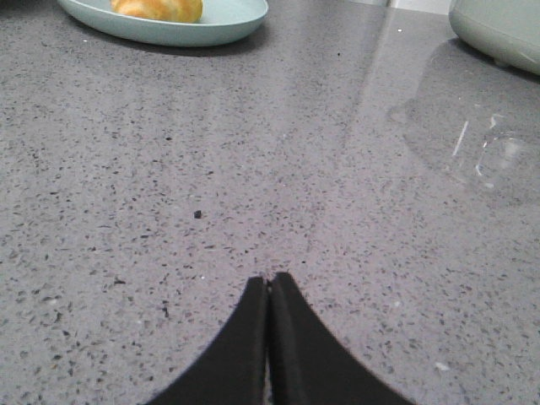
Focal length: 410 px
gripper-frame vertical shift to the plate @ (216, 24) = up 81 mm
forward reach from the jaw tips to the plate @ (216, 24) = 281 mm
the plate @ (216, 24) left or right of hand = left
